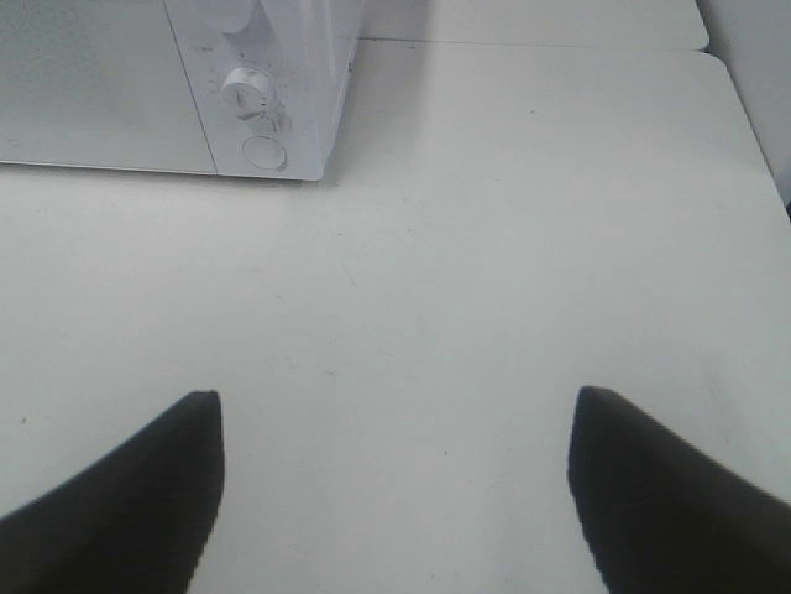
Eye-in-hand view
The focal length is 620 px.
Would moving the gripper 1000 millimetres in its pointing direction leave it still before the round button @ (262, 151)? (yes/no)
No
Does the round button @ (262, 151) appear on the left or right relative to the tool tip? Tell me briefly.
Looks like left.
